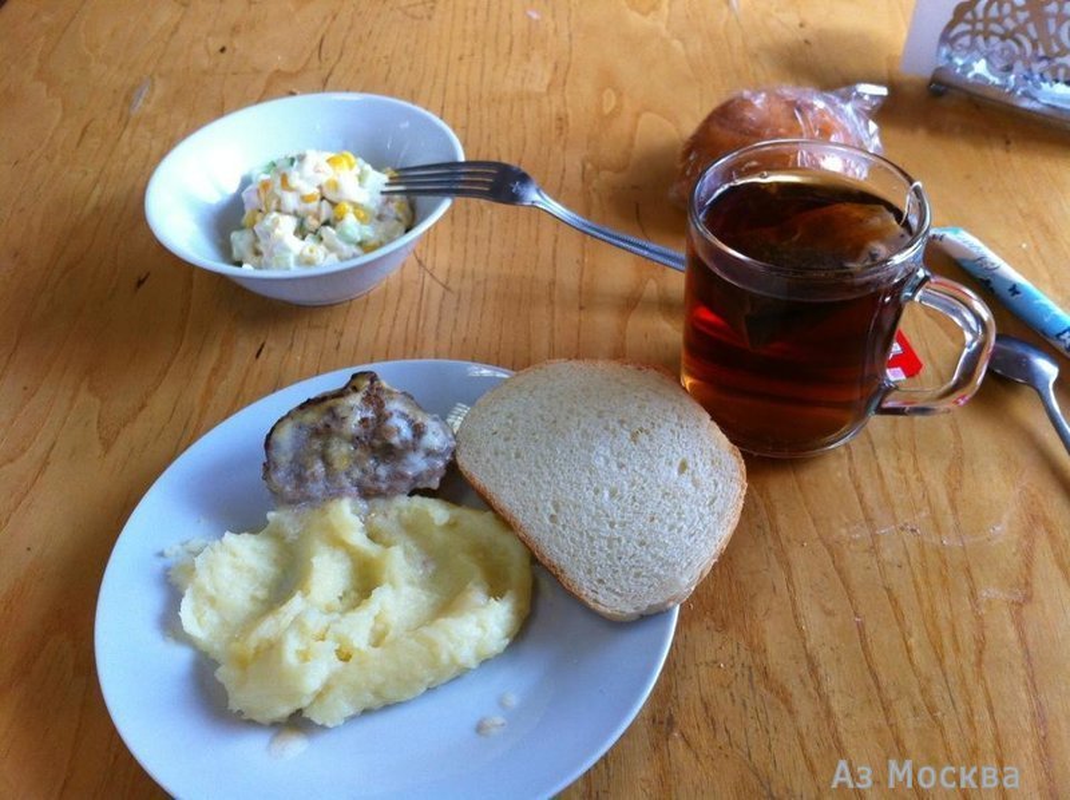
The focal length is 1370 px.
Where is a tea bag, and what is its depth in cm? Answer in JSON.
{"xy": [828, 238], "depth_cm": 44.6}
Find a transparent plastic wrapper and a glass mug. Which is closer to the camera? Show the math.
Transparent plastic wrapper: at (781, 123), depth: about 55.8 cm
Glass mug: at (812, 294), depth: about 42.6 cm
Compare the depths: 42.6 < 55.8
Answer: glass mug
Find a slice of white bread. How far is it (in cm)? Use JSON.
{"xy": [606, 480], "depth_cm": 44.7}
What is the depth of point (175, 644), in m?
0.424
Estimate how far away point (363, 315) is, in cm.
54.0
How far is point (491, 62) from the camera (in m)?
0.668
